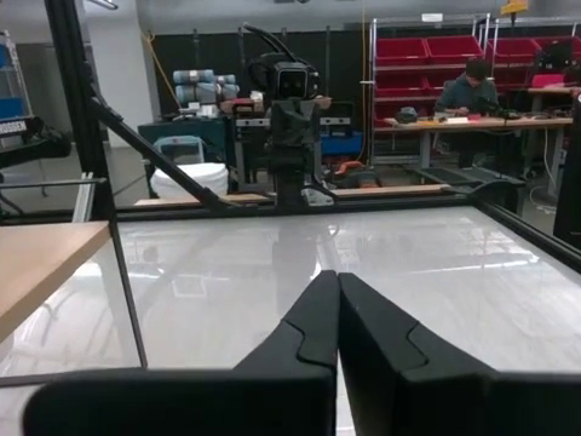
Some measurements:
Give an estimate of the distance between point (373, 262) and point (234, 294). In centimetres, please. Roughly is fine.
I'd say 20 centimeters.
Given point (234, 294) and point (360, 78), return the one closer to the camera.
Point (234, 294) sits closer.
I'd like the distance from the camera to point (557, 184). In centimetres, please. Roughly is fine.
About 356 centimeters from the camera.
Identify the one closer to the camera: point (0, 230) or point (373, 262).
Looks like point (0, 230).
Estimate the distance between the camera and point (358, 330). In centimetres, please. Roughly is fine.
About 8 centimeters.
